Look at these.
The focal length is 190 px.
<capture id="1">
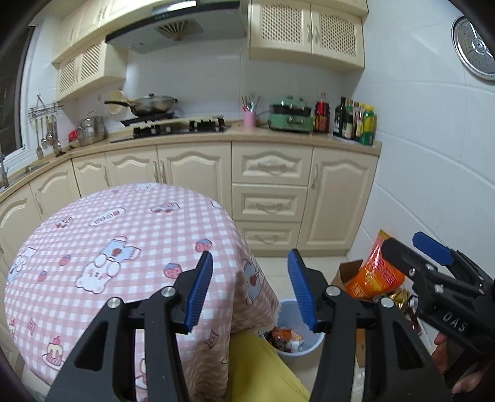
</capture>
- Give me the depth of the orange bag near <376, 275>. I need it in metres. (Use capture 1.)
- approximately 0.732m
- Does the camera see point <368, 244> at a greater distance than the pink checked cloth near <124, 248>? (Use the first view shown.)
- yes
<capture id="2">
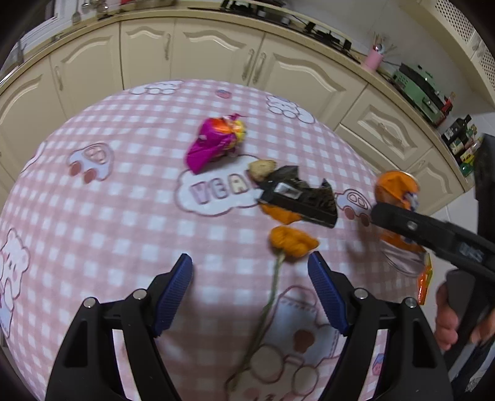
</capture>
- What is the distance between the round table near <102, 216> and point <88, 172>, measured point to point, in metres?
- approximately 0.056m
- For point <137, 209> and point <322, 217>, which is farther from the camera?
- point <322, 217>
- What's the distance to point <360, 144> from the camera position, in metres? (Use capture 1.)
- approximately 0.890m
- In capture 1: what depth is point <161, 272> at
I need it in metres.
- approximately 0.231m
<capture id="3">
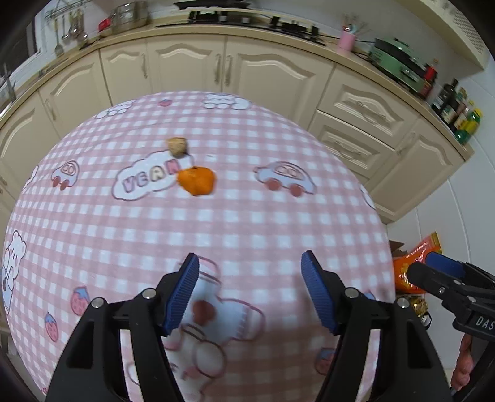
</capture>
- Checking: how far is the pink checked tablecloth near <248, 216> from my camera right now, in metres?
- approximately 0.177m
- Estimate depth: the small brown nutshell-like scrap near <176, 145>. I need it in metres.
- approximately 0.193m
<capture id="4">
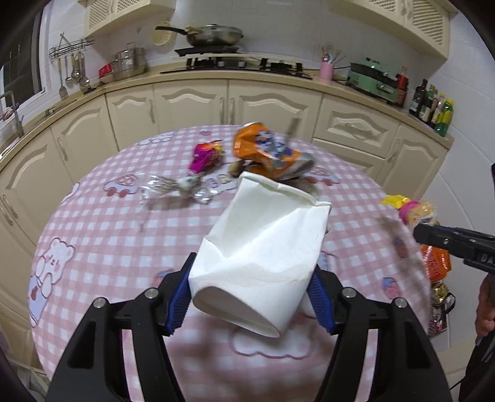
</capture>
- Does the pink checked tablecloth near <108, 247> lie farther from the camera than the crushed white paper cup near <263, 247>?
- yes
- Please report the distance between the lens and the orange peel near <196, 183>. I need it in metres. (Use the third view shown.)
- approximately 0.177m
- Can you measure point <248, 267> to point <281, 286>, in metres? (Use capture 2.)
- approximately 0.030m
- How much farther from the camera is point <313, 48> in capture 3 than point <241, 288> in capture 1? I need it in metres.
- 0.172m
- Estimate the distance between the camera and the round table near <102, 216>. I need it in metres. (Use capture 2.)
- approximately 0.123m
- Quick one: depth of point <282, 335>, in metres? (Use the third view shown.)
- approximately 0.127m
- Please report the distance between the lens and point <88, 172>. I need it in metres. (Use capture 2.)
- approximately 0.134m
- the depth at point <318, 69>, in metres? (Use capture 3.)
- approximately 0.509m
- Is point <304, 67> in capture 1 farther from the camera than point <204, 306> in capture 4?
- yes
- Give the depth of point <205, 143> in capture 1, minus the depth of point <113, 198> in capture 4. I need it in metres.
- 0.664m
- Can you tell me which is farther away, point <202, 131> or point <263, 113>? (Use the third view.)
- point <263, 113>
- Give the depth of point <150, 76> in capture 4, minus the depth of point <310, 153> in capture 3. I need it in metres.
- 0.511m
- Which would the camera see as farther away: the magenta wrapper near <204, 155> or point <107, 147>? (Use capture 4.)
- point <107, 147>
